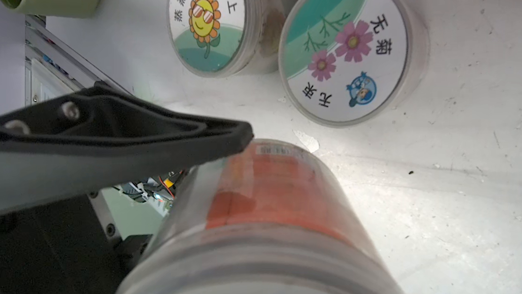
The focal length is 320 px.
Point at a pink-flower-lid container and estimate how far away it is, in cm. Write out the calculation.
Position in the image: (354, 41)
Opposite edges: (299, 0), (397, 104)
Span in the image = √((397 - 299)² + (104 - 0)²) = 143 px
Physical span ≈ 8.4 cm
Depth = focal length × physical span / span in the image = 320 × 8.4 / 143 = 18.8 cm
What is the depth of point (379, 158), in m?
0.279
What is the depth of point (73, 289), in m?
0.119
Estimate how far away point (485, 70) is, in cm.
22.5
